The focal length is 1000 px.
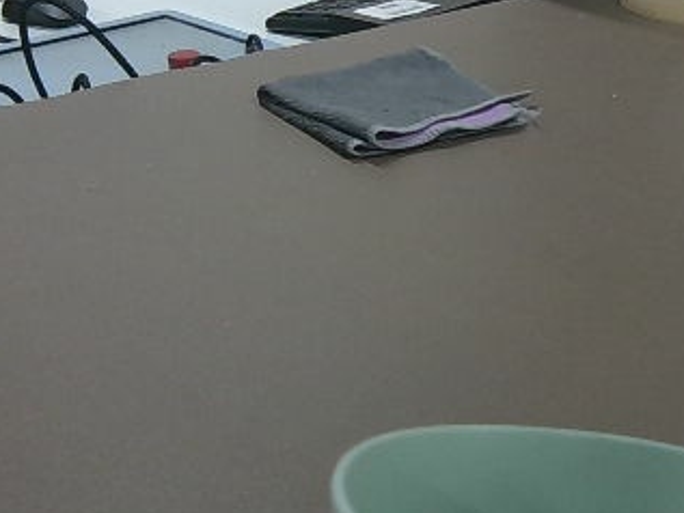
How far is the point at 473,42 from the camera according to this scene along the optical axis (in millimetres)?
726

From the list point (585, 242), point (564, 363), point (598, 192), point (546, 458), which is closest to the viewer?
point (546, 458)

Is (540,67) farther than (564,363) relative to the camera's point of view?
Yes

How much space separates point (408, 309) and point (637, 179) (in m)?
0.172

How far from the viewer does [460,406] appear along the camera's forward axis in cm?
33.5

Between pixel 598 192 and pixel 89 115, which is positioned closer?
pixel 598 192

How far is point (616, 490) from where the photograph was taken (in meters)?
0.170

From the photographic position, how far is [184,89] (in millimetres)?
635

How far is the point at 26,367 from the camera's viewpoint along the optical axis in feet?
1.201

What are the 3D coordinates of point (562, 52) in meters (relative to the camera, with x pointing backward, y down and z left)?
(-0.701, -0.146, -0.157)

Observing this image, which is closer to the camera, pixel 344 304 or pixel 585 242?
pixel 344 304

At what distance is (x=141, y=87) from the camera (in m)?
0.641

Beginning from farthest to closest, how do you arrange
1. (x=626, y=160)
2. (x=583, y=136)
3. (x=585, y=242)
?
(x=583, y=136)
(x=626, y=160)
(x=585, y=242)

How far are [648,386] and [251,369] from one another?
137 mm

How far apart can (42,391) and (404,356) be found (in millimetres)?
121

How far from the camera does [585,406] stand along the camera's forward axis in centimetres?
33.1

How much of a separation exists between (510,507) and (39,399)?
21.5cm

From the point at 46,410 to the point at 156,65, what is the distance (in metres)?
0.634

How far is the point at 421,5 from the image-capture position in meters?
0.979

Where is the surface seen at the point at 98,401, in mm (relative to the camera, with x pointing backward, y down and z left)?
(-346, 47, 78)

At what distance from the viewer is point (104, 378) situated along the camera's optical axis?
1.172ft

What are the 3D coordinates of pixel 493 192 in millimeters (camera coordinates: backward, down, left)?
(-485, -31, -73)

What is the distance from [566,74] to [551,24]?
130 mm
